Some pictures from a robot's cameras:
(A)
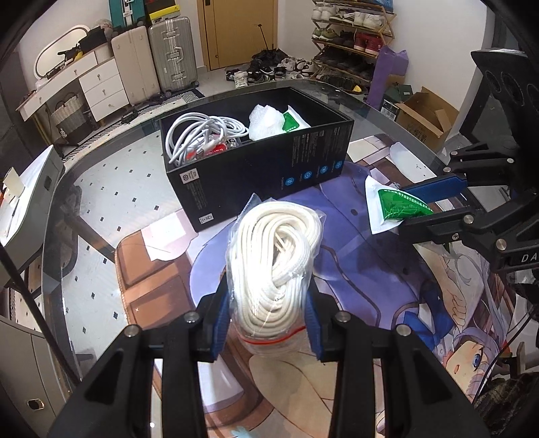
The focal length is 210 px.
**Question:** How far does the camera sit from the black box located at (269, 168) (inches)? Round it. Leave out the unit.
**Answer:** 7

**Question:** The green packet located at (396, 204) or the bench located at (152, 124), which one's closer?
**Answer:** green packet

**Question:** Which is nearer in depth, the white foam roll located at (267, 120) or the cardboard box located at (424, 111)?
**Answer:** white foam roll

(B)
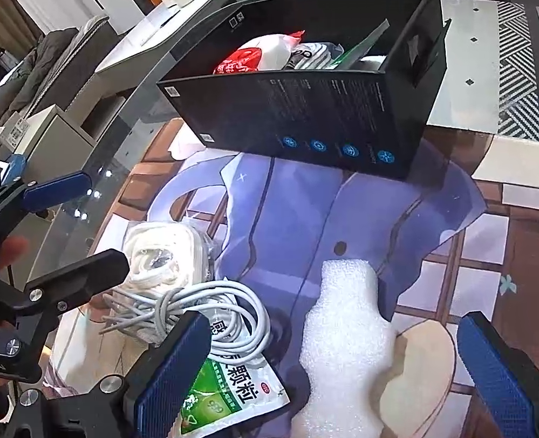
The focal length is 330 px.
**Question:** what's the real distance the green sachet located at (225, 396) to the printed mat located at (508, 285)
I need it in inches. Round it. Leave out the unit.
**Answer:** 6

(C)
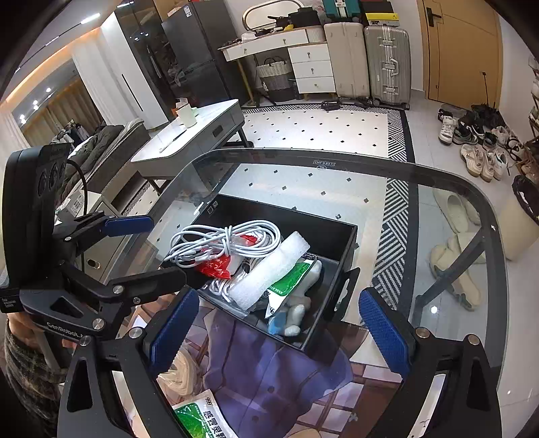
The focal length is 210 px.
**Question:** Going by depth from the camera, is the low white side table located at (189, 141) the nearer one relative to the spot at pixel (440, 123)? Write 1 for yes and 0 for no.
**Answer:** 1

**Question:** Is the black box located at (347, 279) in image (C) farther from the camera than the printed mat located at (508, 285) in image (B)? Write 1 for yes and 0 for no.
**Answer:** 1

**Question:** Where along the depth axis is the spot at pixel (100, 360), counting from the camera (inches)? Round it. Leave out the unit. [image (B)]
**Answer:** 9

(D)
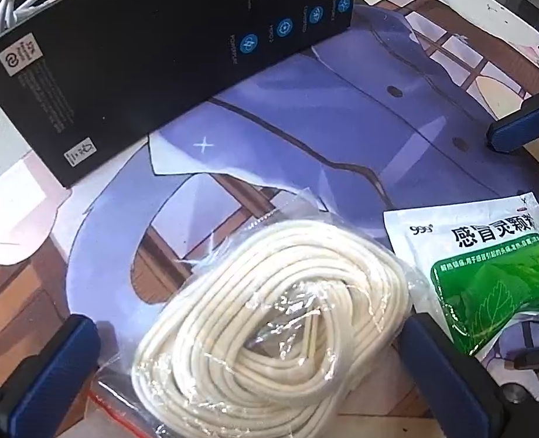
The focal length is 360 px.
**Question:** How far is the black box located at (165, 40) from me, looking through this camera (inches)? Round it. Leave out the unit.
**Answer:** 5

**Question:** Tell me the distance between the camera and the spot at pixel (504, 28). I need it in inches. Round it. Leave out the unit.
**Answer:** 8

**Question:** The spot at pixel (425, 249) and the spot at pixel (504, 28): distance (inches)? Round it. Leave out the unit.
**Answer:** 9

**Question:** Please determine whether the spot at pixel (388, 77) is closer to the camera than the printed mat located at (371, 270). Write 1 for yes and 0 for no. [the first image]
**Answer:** 0

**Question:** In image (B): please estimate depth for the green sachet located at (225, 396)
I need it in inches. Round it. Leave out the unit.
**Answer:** 6

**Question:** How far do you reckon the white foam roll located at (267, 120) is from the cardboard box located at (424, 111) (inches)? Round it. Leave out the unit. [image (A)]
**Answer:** 59

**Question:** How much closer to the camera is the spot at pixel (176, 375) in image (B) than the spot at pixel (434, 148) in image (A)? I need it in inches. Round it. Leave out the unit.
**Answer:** 32

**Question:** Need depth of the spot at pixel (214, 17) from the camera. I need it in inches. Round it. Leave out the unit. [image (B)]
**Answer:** 20

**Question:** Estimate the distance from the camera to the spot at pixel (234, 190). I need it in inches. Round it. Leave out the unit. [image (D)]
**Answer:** 5

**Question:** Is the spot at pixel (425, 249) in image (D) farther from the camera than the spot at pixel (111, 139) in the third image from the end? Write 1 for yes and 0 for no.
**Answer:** 0

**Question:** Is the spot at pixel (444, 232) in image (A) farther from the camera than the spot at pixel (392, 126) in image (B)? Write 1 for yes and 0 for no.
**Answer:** 0

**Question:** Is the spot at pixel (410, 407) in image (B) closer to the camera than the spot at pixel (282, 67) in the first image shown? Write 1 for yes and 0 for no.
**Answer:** 1

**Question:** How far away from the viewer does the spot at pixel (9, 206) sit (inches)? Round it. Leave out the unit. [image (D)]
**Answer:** 5

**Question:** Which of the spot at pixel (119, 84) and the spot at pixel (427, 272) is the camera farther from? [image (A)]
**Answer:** spot at pixel (119, 84)

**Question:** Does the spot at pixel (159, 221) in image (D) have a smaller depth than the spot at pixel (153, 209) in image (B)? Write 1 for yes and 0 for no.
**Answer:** 1

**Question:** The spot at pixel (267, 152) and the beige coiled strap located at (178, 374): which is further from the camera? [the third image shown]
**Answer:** spot at pixel (267, 152)

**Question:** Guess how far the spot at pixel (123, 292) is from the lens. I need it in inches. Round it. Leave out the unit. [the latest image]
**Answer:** 5

